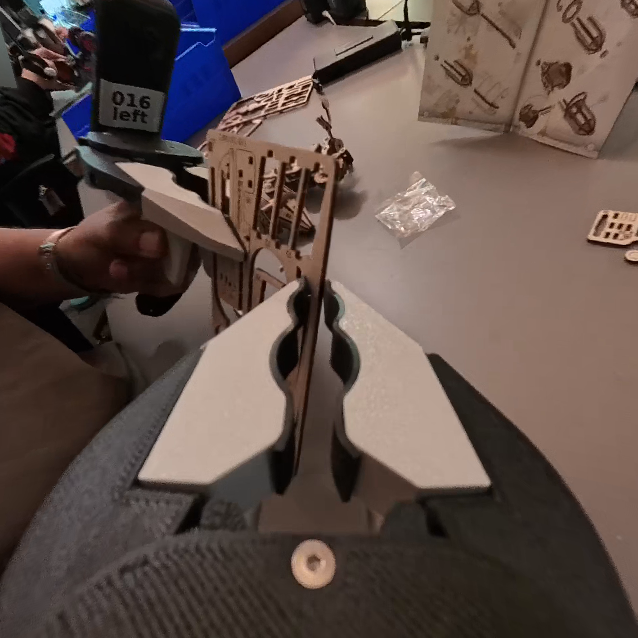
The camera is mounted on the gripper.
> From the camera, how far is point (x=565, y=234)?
about 25.5cm
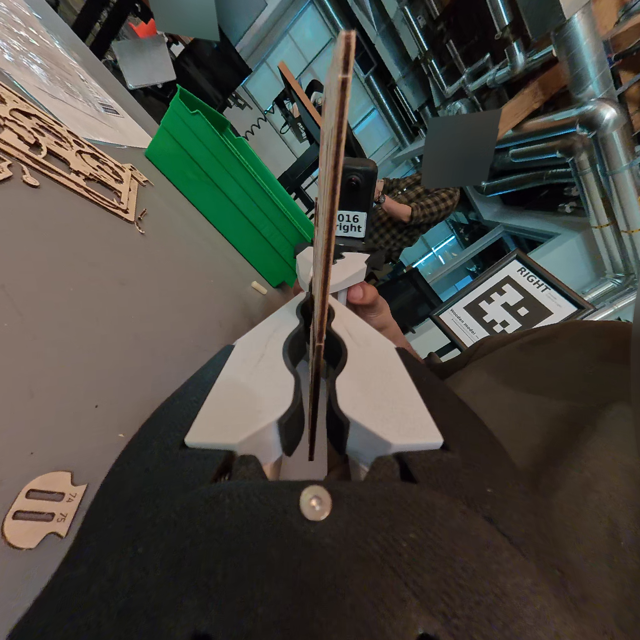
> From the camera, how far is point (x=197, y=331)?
about 25.2cm
